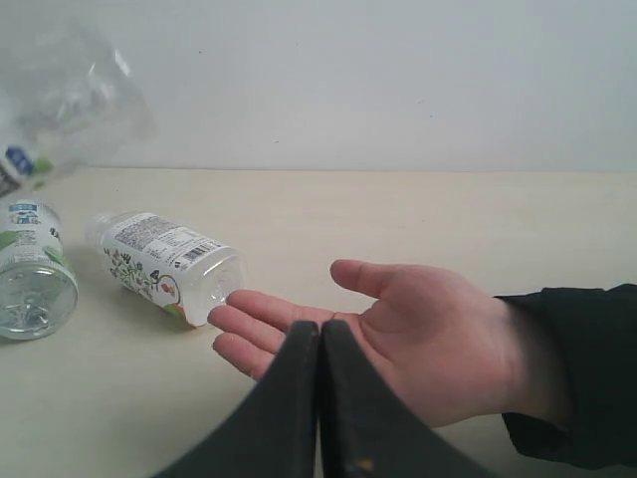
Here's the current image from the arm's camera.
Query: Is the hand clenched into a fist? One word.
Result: No
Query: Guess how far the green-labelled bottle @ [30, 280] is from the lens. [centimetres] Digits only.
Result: 38.5
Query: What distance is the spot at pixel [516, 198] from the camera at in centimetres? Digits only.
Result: 60.5
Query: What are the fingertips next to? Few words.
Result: A clear bottle lying down
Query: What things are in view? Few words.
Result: Clear labelled bottles, a hand, dark sleeve, table, wall, dark gripper
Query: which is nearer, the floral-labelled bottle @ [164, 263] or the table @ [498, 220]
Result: floral-labelled bottle
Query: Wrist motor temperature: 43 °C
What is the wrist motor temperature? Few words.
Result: 43 °C
